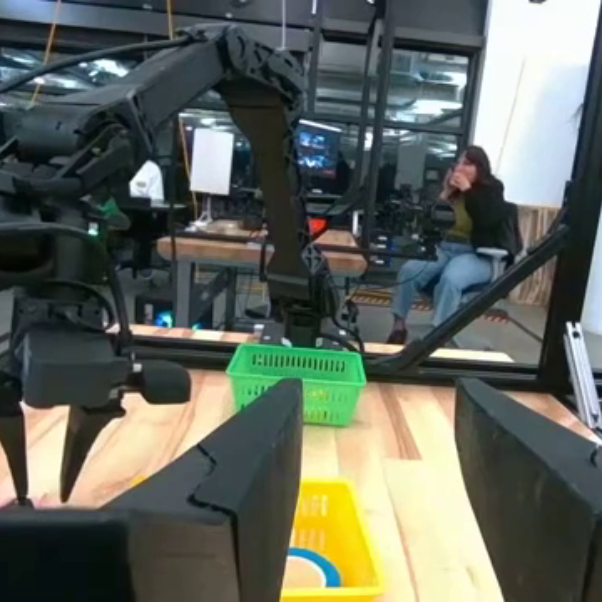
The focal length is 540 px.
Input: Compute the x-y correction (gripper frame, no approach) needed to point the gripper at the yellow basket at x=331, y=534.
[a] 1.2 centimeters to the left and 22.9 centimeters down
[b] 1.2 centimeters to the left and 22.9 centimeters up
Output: a
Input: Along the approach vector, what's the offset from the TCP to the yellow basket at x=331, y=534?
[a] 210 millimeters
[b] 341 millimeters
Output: a
